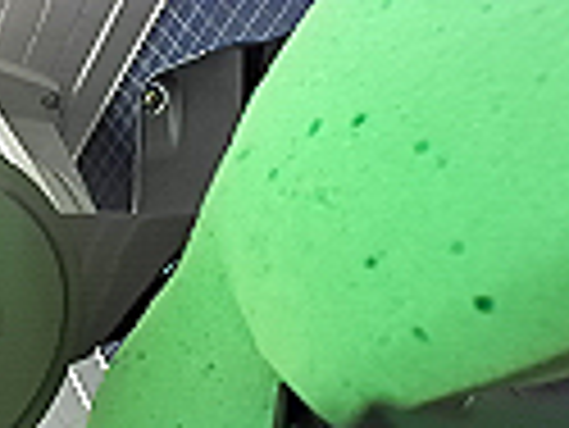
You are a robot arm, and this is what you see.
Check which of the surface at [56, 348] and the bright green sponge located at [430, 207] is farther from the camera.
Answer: surface at [56, 348]
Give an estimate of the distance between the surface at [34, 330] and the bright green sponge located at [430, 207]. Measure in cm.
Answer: 15.6
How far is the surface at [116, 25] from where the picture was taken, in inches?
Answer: 38.0
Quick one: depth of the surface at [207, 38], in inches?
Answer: 37.1
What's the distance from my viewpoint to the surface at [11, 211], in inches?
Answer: 5.5
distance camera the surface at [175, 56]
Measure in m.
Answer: 0.992
